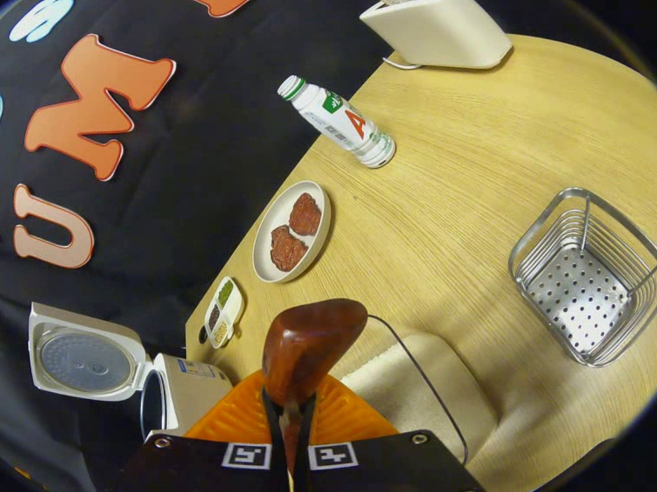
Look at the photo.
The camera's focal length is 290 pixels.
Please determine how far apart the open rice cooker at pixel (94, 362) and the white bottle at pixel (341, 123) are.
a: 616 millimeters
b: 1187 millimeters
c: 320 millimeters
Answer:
a
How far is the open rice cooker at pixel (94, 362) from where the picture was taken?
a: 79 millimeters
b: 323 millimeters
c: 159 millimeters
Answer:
b
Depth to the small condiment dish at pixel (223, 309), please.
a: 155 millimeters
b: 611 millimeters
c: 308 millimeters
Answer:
b
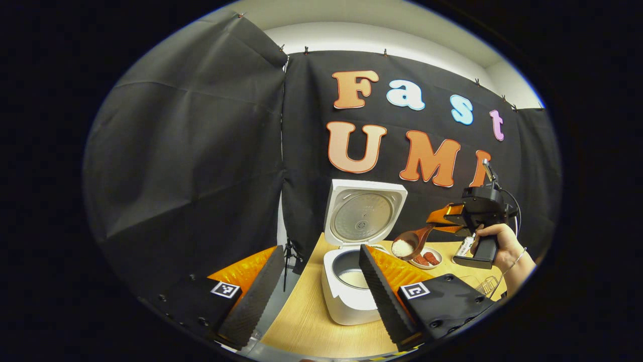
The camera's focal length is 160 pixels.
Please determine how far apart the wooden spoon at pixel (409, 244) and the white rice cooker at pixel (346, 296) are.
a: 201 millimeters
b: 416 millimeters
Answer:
a
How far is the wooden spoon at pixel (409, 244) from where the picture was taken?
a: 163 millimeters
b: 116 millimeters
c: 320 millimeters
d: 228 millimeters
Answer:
c
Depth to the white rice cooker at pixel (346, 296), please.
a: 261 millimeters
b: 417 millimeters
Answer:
a
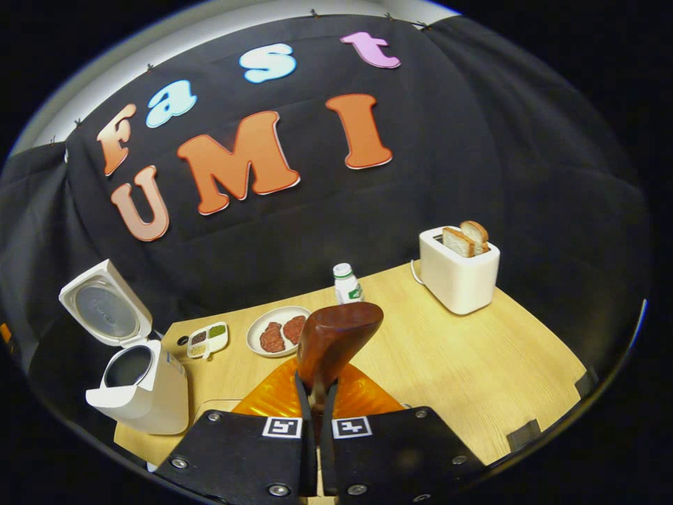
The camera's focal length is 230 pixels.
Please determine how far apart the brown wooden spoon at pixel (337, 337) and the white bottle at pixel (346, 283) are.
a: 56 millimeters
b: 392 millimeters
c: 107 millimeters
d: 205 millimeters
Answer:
b
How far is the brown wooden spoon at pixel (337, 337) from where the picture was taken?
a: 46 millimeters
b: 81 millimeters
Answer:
b
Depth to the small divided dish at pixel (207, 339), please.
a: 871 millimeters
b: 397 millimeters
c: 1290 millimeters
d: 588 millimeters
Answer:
d
